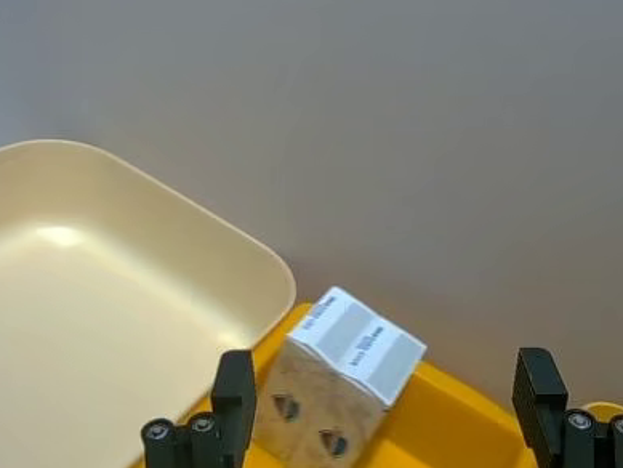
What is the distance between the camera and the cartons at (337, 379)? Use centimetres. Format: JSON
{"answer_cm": 34.5}

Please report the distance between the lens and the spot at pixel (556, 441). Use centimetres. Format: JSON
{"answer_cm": 14.2}

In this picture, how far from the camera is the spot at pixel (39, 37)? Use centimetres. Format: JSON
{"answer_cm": 49.1}

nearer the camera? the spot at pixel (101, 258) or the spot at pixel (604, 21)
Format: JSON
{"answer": "spot at pixel (604, 21)"}

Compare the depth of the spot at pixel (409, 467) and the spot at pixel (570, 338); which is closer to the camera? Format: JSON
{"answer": "spot at pixel (570, 338)"}

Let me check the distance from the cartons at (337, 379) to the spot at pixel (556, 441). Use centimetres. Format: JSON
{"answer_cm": 21.0}

